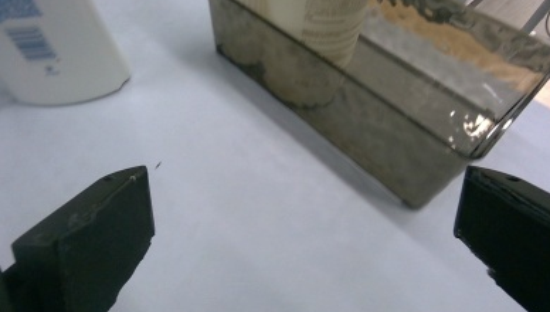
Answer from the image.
pixel (91, 152) z-depth (cm) ... 25.6
measured depth of pixel (77, 24) (cm) ... 23.8
spatial distance pixel (77, 24) to pixel (87, 112) (cm) ... 7.7
